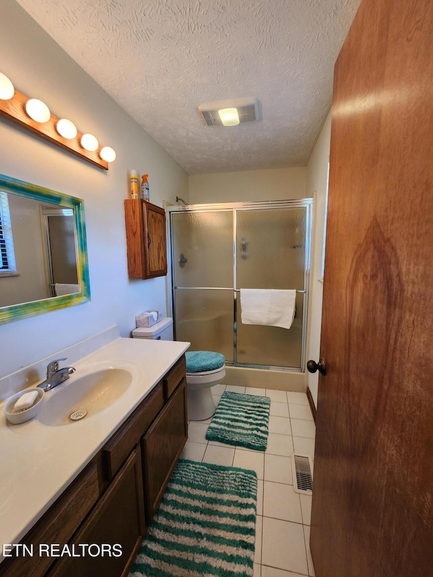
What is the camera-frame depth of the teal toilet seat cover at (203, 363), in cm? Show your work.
Edges: (185, 362), (225, 361)
Physical size across the view ≈ 32.9 cm
Size in the image = √((225 − 185)² + (362 − 361)²) = 40 px
Focal length ≈ 230 px
Distance = focal length × physical size / size in the image = 230 × 32.9 / 40 = 189.2 cm
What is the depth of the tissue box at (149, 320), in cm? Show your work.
Edges: (135, 318), (160, 318)
Physical size across the view ≈ 19.9 cm
Size in the image = 160 − 135 = 25 px
Distance = focal length × physical size / size in the image = 230 × 19.9 / 25 = 183.1 cm
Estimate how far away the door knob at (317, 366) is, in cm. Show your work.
Edges: (306, 367), (326, 367)
Physical size across the view ≈ 7.7 cm
Size in the image = 326 − 306 = 20 px
Distance = focal length × physical size / size in the image = 230 × 7.7 / 20 = 88.5 cm
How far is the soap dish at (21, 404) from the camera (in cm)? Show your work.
Edges: (4, 414), (44, 395)
Physical size across the view ≈ 15.7 cm
Size in the image = √((44 − 4)² + (414 − 395)²) = 44 px
Distance = focal length × physical size / size in the image = 230 × 15.7 / 44 = 82.1 cm
